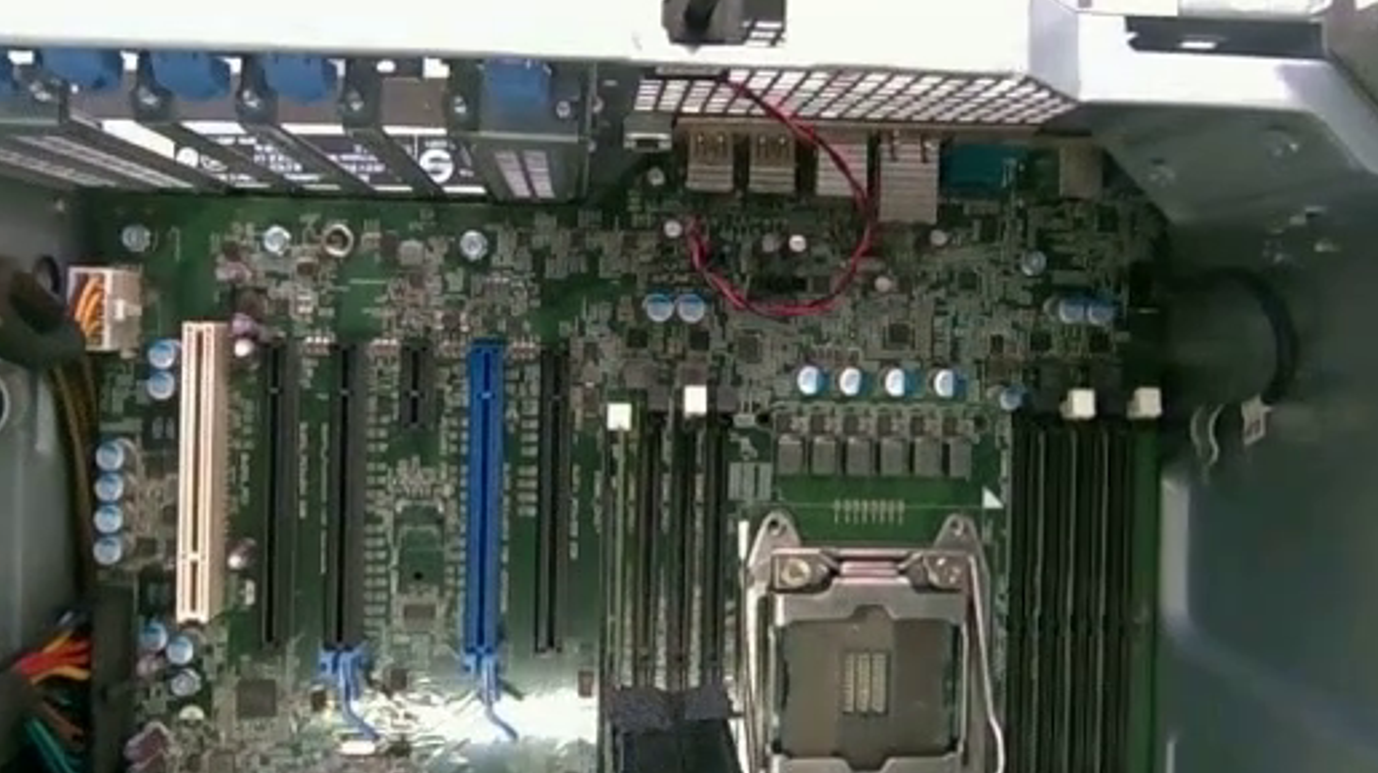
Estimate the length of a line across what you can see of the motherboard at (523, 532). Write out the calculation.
Actual size ≈ 27.7 cm
Endpoints: (98, 555), (1012, 506)
Size in the image = √((1012 − 98)² + (555 − 506)²) = 915 px
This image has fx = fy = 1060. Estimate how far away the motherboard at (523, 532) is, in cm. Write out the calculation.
Depth = focal length × actual size ÷ size in the image = 1060 × 27.7 ÷ 915 = 32.1 cm
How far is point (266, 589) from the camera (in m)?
0.31
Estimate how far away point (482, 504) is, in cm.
31.5
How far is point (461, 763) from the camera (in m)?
0.32
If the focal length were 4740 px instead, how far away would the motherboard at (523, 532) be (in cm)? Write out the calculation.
Depth = focal length × actual size ÷ size in the image = 4740 × 27.7 ÷ 915 = 143.5 cm
